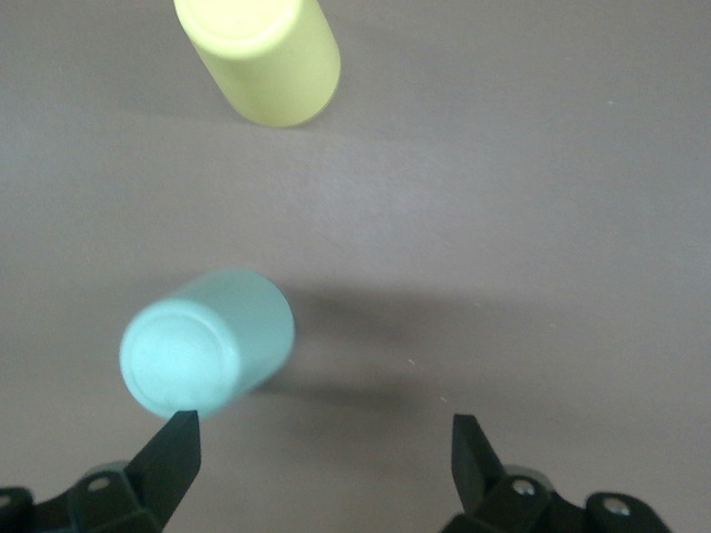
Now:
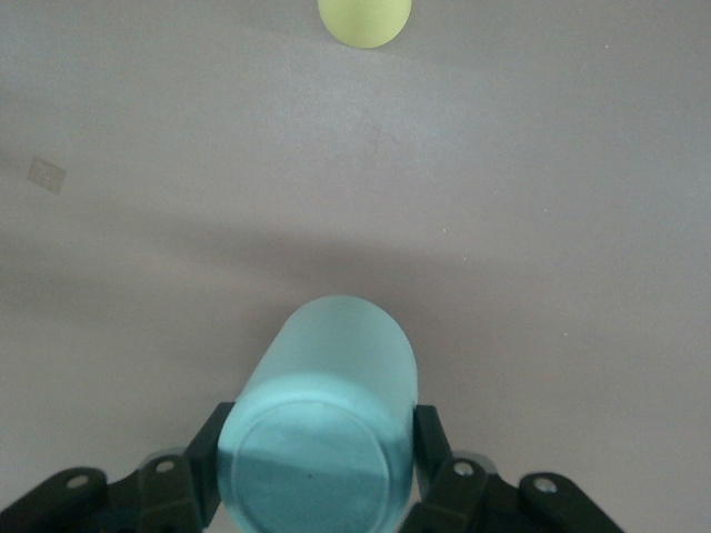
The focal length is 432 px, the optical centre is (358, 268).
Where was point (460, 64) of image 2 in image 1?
[412, 139]
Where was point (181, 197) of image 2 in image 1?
[52, 332]
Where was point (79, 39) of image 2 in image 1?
out of view
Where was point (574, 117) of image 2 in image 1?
[578, 197]
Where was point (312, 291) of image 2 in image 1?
[233, 453]
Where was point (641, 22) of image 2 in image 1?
[653, 70]
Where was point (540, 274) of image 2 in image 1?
[555, 417]
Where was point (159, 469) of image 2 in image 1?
on the gripper
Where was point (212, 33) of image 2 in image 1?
[87, 122]
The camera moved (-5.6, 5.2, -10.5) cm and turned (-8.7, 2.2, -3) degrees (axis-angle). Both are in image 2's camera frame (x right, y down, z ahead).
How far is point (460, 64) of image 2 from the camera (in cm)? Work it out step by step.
In image 1: (412, 139)
Lens distortion: small
With the camera's turn undone = (412, 139) rotated by (8.7, -2.2, 3) degrees = (407, 67)
Disparity in x = 407 − 460 = -53 px
Pixels from centre = 407 − 358 = 49 px
Depth = (focal length × move right − pixels from centre × move ahead) ÷ disparity = (432 × (-5.6) − 49 × (-10.5)) ÷ (-53) = (-2419.2 − (-514.5)) ÷ (-53) = -1904.7 ÷ (-53) = 35.9 cm
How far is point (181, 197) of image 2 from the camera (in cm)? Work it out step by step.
In image 1: (52, 332)
Lens distortion: small
With the camera's turn undone = (52, 332) rotated by (8.7, -2.2, 3) degrees = (28, 250)
Disparity in x = 28 − 181 = -153 px
Pixels from centre = 28 − 358 = -330 px
Depth = (focal length × move right − pixels from centre × move ahead) ÷ disparity = (432 × (-5.6) − (-330) × (-10.5)) ÷ (-153) = (-2419.2 − 3465) ÷ (-153) = -5884.2 ÷ (-153) = 38.5 cm
